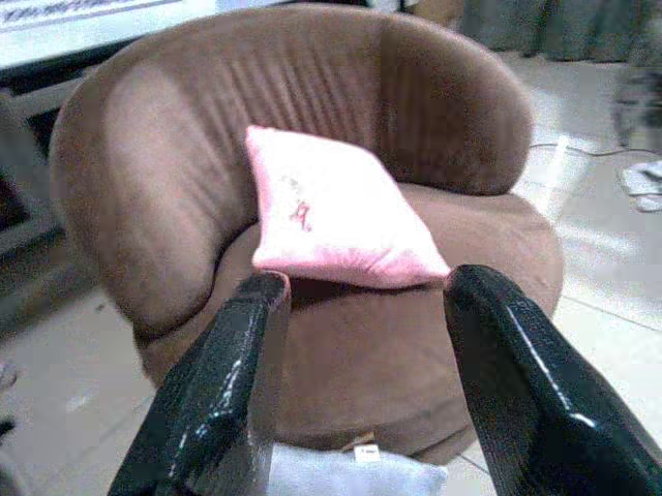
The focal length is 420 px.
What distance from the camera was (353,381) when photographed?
543 mm

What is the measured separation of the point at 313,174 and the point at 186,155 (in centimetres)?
22.3

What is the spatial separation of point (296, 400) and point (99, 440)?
624 millimetres

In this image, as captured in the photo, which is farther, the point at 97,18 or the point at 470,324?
the point at 97,18

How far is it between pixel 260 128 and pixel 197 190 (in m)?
0.183

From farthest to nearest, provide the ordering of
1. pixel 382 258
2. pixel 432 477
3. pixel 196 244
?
pixel 196 244 > pixel 382 258 > pixel 432 477

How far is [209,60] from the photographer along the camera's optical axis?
75.8 cm

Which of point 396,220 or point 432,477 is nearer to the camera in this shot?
point 432,477

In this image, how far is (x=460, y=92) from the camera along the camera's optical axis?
2.648 ft

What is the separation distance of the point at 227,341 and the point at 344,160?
642 millimetres

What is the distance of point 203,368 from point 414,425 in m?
0.552

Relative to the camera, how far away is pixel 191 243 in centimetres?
64.9

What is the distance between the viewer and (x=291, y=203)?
0.582 metres

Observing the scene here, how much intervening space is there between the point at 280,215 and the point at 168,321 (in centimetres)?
23.6

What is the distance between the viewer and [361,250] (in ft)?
1.836

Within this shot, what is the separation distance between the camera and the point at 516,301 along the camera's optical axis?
0.078 metres

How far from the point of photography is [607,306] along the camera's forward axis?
1049 millimetres

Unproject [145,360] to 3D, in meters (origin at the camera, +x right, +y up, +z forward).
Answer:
(-0.287, -0.175, 0.656)

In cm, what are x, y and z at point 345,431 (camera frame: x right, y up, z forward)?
(1.8, -22.9, 52.7)

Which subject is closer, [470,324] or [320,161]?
[470,324]

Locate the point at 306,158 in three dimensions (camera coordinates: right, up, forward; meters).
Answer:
(-0.040, 0.142, 0.679)

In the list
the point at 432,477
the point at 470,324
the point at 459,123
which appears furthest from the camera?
the point at 459,123

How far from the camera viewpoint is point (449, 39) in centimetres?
83.1
